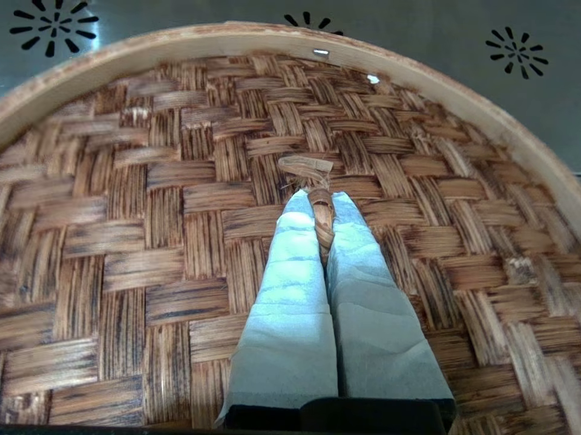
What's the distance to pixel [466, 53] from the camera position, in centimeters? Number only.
42.5

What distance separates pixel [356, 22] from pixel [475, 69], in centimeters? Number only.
13.5

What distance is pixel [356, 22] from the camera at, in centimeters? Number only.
41.2

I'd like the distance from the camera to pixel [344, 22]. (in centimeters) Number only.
40.8

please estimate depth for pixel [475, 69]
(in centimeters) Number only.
41.9

